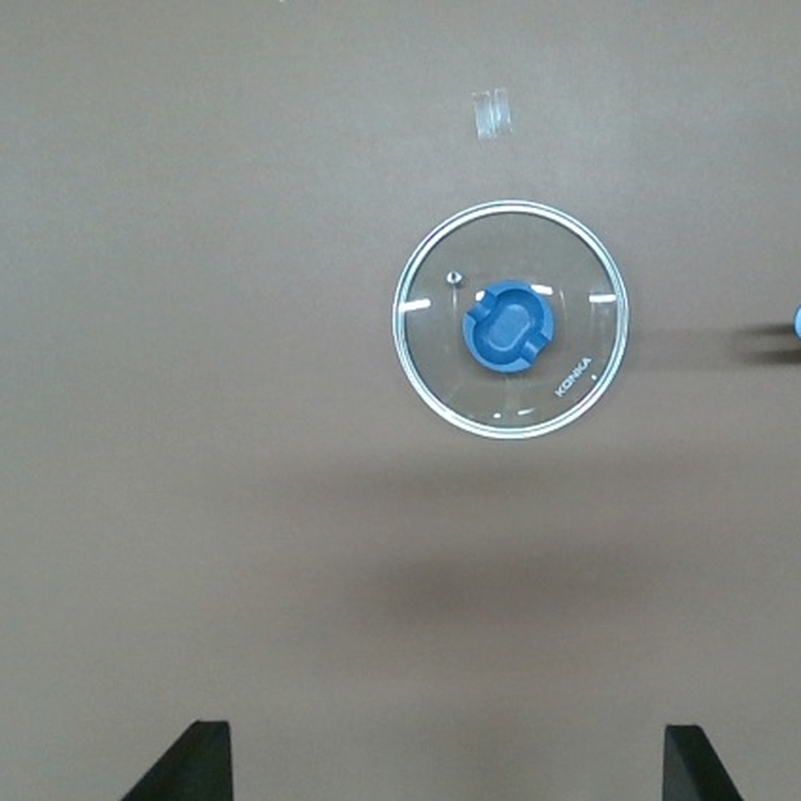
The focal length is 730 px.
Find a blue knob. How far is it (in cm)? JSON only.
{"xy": [511, 325], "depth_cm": 49.6}
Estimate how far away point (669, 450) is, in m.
0.559
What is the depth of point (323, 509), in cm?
57.2
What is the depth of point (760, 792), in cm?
62.4
